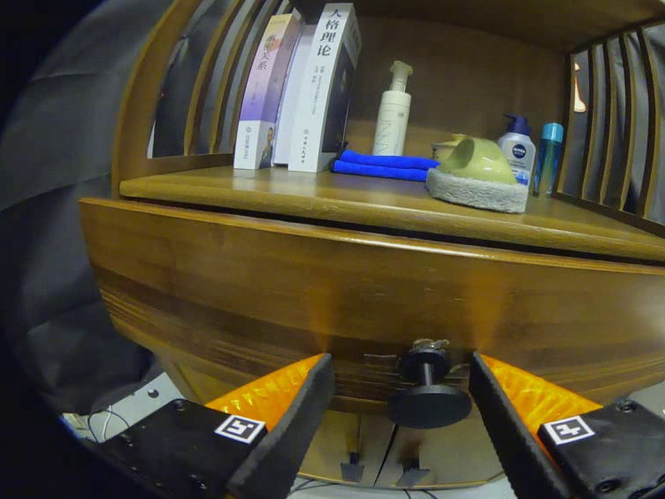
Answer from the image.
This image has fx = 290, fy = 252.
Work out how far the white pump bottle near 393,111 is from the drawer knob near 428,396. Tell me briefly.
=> Roughly 37.7 centimetres in a straight line.
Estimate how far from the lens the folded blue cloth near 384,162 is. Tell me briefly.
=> 32.3 centimetres from the camera.
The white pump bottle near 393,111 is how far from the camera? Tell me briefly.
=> I'd say 34.6 centimetres.
